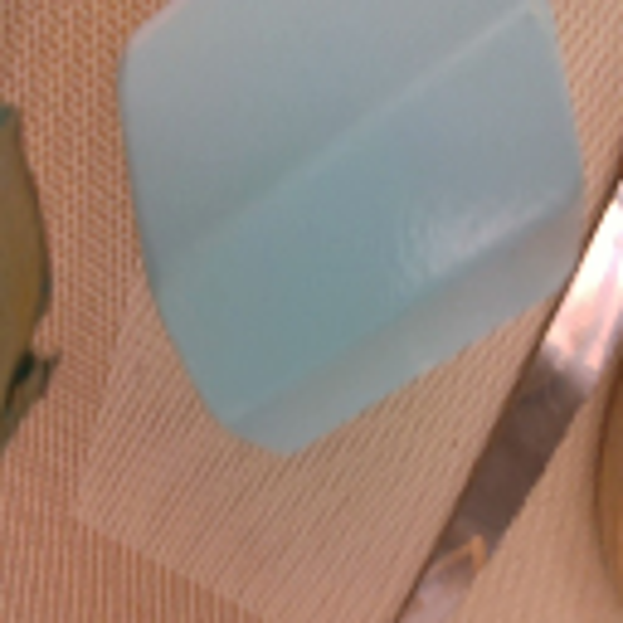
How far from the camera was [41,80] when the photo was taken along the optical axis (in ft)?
0.436

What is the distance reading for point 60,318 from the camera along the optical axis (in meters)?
0.149

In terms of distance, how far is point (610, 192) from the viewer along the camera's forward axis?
0.151 metres

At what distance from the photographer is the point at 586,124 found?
0.480 feet

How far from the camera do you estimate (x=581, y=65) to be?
0.143 metres

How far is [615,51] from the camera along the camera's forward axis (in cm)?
14.3

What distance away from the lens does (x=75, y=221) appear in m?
0.142

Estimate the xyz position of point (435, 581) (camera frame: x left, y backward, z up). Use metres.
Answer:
(-0.037, -0.178, -0.059)

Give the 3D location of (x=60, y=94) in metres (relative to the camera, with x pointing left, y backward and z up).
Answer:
(0.056, -0.134, 0.037)

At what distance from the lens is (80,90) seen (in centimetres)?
13.4

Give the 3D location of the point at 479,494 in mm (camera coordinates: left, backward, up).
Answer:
(-48, -170, -38)

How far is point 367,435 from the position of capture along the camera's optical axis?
0.552 feet
